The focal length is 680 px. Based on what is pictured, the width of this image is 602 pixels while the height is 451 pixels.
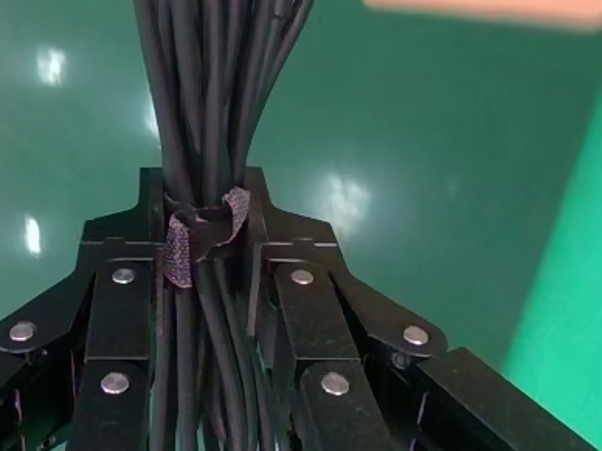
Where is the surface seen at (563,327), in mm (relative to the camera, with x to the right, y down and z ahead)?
(143, 56, 416)

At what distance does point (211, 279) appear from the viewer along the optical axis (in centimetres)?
14.8

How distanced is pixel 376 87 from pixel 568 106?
0.404 feet

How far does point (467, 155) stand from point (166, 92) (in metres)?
0.324

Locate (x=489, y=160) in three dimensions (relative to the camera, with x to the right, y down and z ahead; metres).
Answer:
(0.109, -0.040, 0.430)

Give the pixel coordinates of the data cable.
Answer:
(224, 31)

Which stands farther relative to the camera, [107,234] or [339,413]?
[107,234]

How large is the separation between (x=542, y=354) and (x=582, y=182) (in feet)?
0.335

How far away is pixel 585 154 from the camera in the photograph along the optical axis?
395 millimetres

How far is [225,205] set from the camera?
0.146 meters

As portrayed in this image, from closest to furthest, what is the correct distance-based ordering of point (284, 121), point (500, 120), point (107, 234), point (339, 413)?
point (339, 413)
point (107, 234)
point (500, 120)
point (284, 121)

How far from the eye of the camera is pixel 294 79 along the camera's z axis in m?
0.518

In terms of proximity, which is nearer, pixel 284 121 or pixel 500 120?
pixel 500 120

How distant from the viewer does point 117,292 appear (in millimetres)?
114

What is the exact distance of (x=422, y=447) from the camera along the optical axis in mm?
110

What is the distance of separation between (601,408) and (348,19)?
28.1cm

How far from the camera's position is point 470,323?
45.3 centimetres

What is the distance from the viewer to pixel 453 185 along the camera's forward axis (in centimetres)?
44.6
